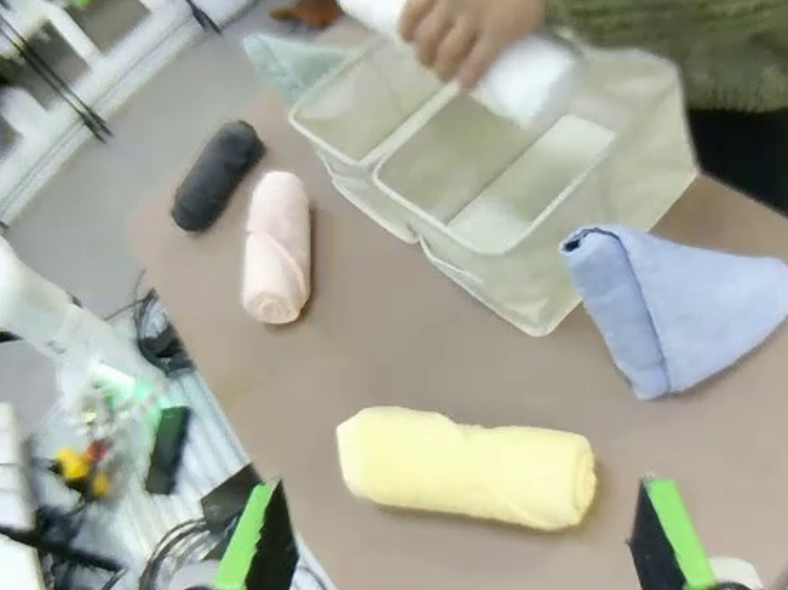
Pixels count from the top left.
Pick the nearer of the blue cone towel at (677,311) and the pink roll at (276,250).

The blue cone towel.

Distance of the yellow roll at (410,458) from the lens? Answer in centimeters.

54.0 centimeters.

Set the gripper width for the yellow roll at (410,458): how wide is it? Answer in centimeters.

7.6 centimeters.

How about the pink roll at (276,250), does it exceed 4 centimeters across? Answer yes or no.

Yes.

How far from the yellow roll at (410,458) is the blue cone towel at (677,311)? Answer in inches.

10.2 inches.

